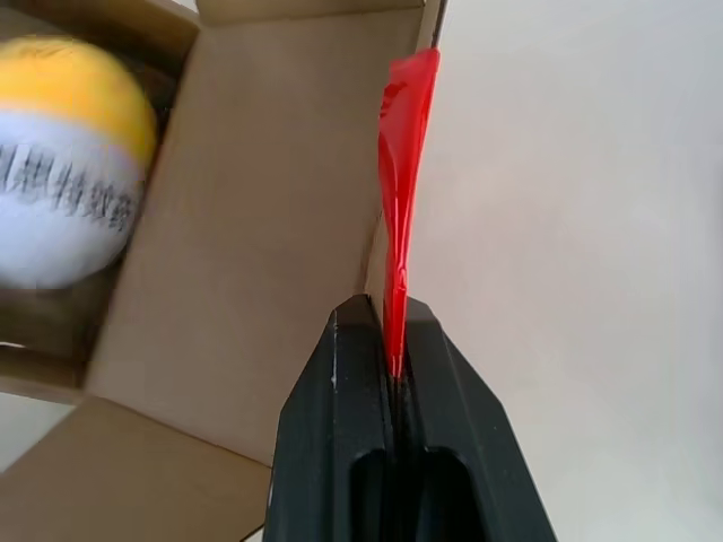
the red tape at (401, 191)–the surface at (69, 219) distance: 125 millimeters
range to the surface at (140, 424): 149 millimeters
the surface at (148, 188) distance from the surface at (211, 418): 86 millimeters
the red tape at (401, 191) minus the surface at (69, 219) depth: -76 millimeters
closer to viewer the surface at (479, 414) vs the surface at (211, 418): The surface at (479, 414)
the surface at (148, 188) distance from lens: 161 millimeters
